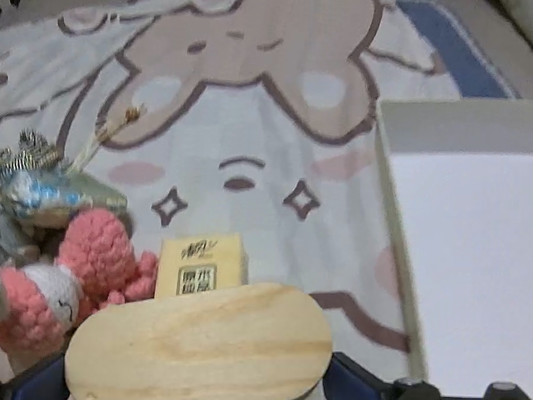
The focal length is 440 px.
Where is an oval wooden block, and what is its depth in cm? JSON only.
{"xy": [248, 350], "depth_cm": 12.0}
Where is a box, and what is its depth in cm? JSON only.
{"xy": [524, 210], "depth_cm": 25.1}
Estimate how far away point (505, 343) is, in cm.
20.3
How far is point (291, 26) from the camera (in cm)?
45.6
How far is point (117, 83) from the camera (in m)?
0.45
